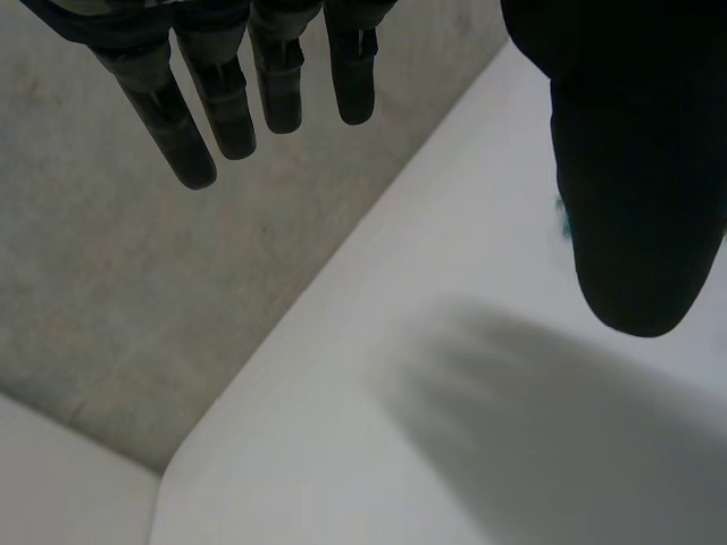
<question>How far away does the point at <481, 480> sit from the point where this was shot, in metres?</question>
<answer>0.197m</answer>
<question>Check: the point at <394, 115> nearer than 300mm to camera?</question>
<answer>no</answer>
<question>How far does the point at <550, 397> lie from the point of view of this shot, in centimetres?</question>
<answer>20.1cm</answer>
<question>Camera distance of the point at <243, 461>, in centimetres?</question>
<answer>40.9cm</answer>
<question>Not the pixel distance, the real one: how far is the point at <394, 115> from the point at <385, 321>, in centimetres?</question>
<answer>38.2cm</answer>
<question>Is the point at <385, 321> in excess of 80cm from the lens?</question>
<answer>no</answer>
